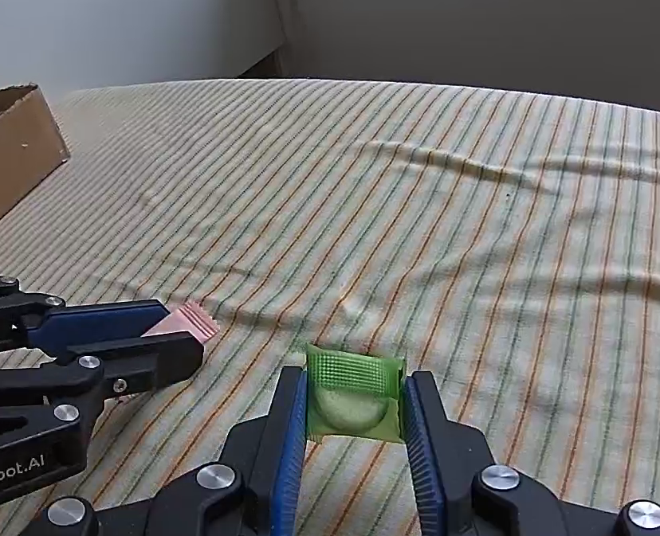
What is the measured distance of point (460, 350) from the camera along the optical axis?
15.4 centimetres

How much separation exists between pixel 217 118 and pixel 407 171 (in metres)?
0.15

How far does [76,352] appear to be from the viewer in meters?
0.13

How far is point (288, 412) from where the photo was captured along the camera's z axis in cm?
10.1

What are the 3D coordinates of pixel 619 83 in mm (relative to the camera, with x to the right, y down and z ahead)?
(392, -251, 548)

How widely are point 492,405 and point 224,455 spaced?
0.277 ft

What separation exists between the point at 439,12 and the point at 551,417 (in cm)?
64.1

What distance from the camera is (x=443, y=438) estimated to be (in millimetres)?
92

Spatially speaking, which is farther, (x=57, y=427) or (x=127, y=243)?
(x=127, y=243)

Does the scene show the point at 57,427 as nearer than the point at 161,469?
Yes

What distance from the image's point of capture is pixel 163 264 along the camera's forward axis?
21.5 centimetres

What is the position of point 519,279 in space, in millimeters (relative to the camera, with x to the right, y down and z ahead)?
(69, 4, 169)

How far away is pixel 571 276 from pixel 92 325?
0.17m

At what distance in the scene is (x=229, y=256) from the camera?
0.687 feet

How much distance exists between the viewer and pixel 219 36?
0.66 metres

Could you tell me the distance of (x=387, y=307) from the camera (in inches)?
6.79

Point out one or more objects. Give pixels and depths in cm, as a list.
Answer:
- pink packet (190, 320): 17.5 cm
- green snack packet (354, 400): 11.7 cm

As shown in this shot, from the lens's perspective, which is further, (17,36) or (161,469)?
(17,36)
